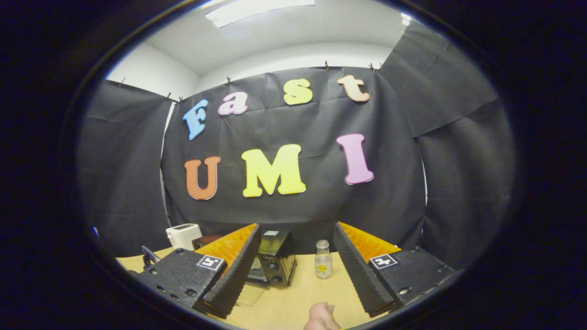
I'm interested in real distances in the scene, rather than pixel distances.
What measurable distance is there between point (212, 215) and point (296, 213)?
0.532 meters

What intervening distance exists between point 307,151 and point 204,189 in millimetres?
701

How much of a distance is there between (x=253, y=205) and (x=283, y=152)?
369 millimetres

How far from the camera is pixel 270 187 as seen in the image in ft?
2.558

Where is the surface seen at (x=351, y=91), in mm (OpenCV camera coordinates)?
(385, -582, 822)

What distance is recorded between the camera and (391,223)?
630 millimetres

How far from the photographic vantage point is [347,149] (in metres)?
0.745

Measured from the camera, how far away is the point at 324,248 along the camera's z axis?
1.309 feet

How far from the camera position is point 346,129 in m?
0.783

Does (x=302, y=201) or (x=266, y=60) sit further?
(x=266, y=60)

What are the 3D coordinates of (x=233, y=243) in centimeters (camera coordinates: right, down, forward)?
(-5.0, 7.1, 10.1)

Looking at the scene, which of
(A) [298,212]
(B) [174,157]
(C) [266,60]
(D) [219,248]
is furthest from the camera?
(C) [266,60]

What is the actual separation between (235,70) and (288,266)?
7.153ft

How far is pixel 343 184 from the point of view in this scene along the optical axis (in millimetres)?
721

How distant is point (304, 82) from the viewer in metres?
0.880

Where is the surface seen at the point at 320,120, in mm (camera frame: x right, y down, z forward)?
(149, -313, 819)

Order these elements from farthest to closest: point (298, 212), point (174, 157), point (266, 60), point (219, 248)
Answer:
1. point (266, 60)
2. point (174, 157)
3. point (298, 212)
4. point (219, 248)

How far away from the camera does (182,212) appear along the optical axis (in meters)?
0.814

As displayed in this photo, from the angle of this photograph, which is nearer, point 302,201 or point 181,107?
point 302,201

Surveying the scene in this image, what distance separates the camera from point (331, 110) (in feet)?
2.673

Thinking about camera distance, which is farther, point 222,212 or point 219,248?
point 222,212

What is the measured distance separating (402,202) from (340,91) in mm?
865

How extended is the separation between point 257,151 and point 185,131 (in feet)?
2.299
